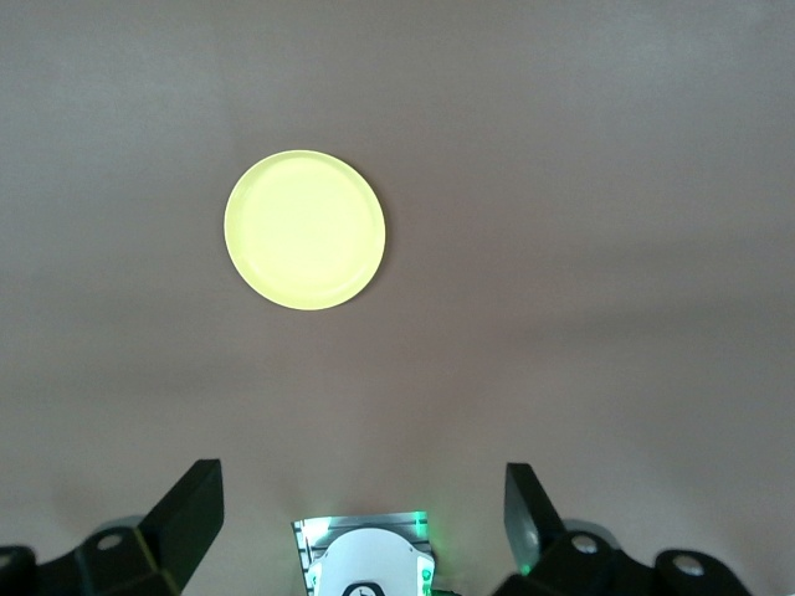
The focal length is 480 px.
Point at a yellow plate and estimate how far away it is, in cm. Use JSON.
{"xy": [304, 230], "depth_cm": 56.7}
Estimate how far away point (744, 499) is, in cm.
68.7
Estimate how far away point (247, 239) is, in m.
0.568
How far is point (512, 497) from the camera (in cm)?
13.8
